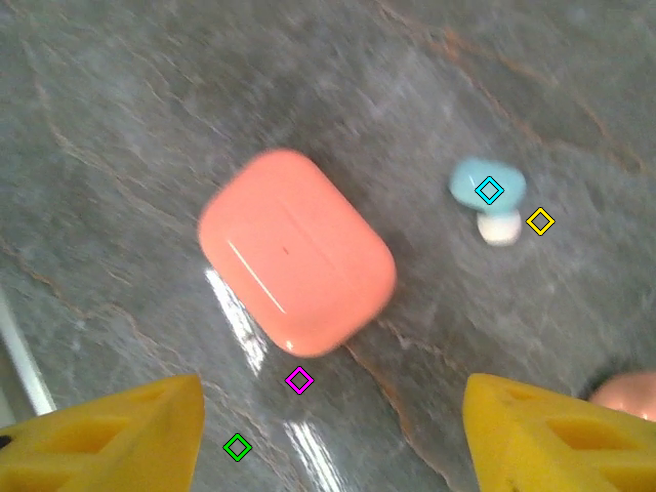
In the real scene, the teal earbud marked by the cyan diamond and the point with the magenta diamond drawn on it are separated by 0.084 metres, point to point.
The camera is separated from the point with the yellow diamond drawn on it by 0.123 metres.
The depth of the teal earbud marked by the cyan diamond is 0.113 metres.
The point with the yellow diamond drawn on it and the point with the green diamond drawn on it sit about 0.123 metres from each other.
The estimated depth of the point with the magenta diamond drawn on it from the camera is 0.132 metres.
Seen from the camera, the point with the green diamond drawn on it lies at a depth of 0.134 metres.
